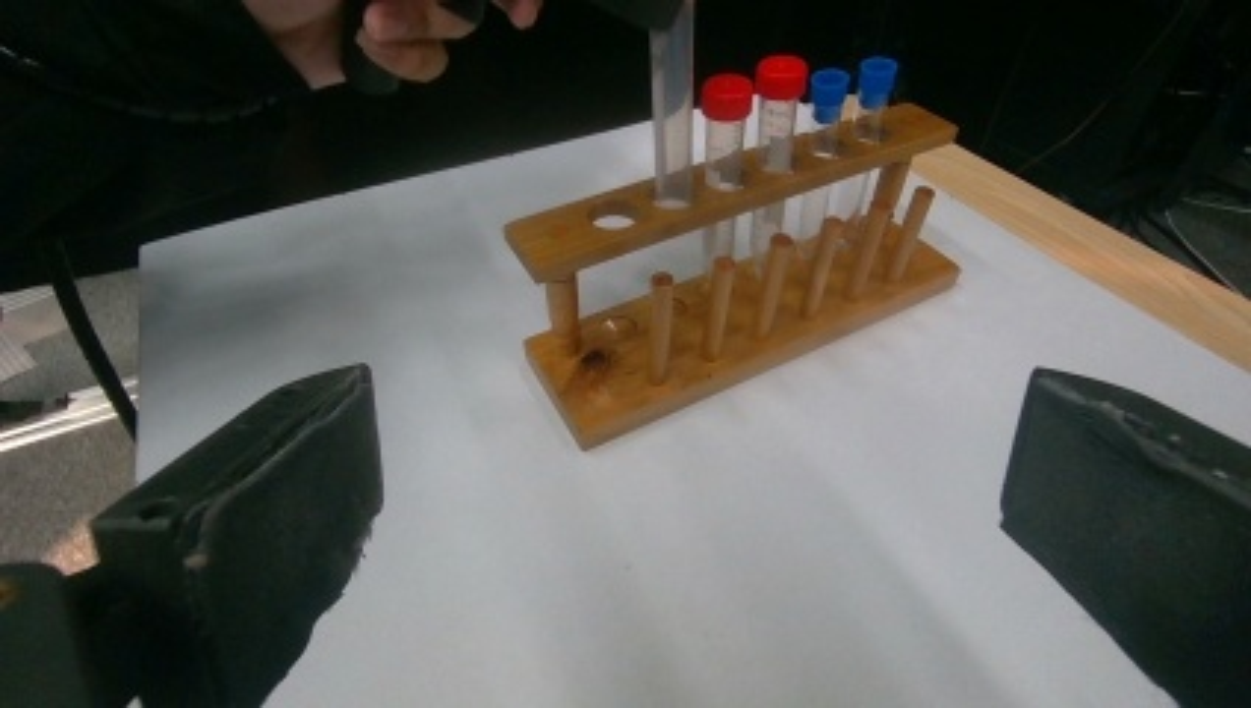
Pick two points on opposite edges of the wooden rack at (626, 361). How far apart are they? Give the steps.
Real span ≈ 20.8 cm
Edge pixels: (526, 341), (921, 220)
Apparent span = √((921 - 526)² + (341 - 220)²) = 413 px
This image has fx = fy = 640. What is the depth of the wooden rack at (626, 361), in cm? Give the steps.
Depth = focal length · real span / apparent span = 640 · 20.8 / 413 = 32.2 cm
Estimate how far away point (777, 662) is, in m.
0.23
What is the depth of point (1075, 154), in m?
1.34
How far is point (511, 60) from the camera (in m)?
1.05
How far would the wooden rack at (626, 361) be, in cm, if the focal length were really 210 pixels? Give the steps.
Depth = focal length · real span / apparent span = 210 · 20.8 / 413 = 10.6 cm
